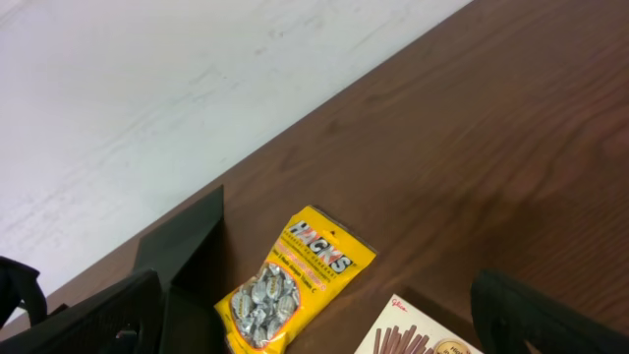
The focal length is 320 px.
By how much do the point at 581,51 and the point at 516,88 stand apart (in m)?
0.072

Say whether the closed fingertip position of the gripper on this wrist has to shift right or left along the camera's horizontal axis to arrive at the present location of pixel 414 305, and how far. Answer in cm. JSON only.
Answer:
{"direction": "right", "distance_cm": 8.8}

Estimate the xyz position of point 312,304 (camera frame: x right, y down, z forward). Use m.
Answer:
(0.000, 0.123, 0.304)

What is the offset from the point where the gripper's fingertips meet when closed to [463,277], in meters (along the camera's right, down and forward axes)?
(0.127, 0.051, 0.171)

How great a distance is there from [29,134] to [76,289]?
311 millimetres

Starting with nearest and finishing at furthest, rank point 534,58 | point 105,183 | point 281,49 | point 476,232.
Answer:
point 476,232
point 534,58
point 281,49
point 105,183

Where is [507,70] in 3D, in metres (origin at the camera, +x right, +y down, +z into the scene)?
(0.237, -0.127, 0.383)

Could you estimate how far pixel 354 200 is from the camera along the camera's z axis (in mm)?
383

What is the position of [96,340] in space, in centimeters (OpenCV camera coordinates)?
(-4.7, 3.6, 7.0)

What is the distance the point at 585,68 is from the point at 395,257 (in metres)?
0.279

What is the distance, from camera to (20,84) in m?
0.467

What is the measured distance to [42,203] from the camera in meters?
0.572

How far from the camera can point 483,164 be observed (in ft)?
1.055

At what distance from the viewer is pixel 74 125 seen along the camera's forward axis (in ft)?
1.680

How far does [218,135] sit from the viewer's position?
1.854 feet

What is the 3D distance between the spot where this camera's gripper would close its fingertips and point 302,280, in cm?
23.7

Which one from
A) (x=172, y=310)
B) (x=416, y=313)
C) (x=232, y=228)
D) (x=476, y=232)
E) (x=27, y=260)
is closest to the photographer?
(x=416, y=313)

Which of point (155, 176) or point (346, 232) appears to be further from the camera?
point (155, 176)

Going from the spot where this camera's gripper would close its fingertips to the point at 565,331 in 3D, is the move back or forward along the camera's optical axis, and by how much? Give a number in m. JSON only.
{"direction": "back", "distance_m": 0.034}

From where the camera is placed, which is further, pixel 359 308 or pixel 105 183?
pixel 105 183

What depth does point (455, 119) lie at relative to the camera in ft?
1.243

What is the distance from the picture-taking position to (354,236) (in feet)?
1.125

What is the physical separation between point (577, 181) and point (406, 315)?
0.599 ft

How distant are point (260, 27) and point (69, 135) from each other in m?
0.360

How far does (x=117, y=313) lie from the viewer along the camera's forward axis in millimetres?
76

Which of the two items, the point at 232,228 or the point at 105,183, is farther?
the point at 105,183

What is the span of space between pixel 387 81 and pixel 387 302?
0.344 meters
